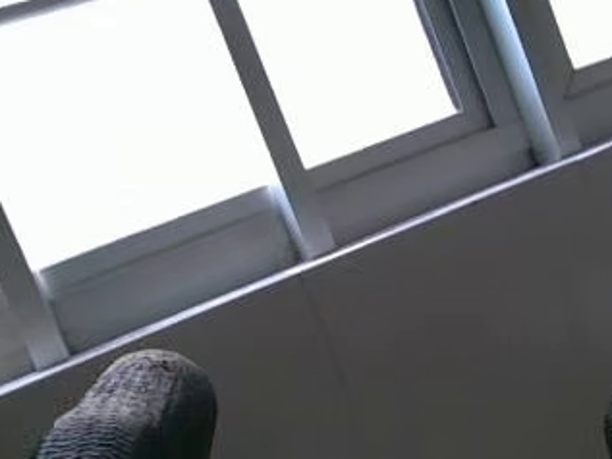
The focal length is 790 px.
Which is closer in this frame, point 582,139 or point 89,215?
point 89,215

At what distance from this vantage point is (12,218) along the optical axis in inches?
19.33

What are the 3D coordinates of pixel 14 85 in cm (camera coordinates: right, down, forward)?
(-17.6, -8.6, 50.0)

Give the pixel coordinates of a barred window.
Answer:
(230, 76)

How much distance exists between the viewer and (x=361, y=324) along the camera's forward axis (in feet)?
1.415

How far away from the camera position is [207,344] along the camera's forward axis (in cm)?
41.3

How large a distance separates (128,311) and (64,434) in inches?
16.48

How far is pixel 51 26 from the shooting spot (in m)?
0.501

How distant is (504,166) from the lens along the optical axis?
0.547 meters

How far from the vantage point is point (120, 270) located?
488 mm

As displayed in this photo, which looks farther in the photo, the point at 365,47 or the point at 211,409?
the point at 365,47

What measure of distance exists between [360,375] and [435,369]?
0.045m

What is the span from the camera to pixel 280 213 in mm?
506

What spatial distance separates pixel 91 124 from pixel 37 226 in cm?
7.2

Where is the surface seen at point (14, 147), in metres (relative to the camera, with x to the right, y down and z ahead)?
(-0.176, -0.048, 0.497)

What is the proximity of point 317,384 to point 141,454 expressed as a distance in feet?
1.153

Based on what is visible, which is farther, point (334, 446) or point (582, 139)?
point (582, 139)

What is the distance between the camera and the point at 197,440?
9.9cm
